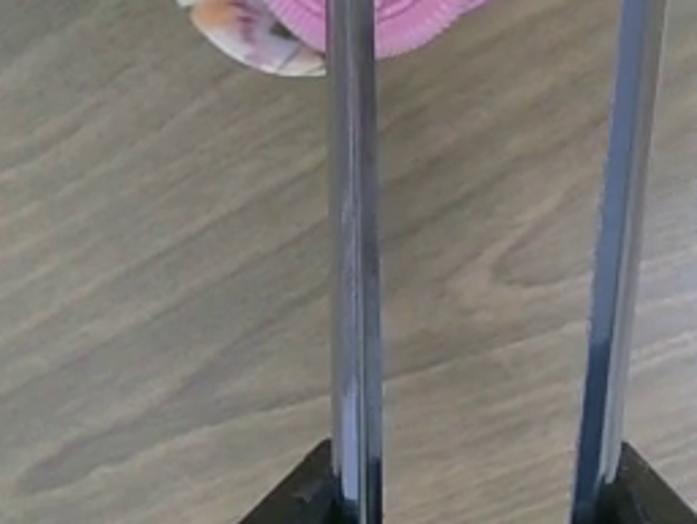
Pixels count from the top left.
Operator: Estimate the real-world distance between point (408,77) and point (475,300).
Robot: As the crow flies, point (408,77) to point (475,300) is 48 mm.
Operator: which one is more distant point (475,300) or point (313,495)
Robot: Looking at point (475,300) and point (313,495), the one further back is point (475,300).
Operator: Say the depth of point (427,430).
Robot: The distance from the camera to point (427,430) is 239 mm.
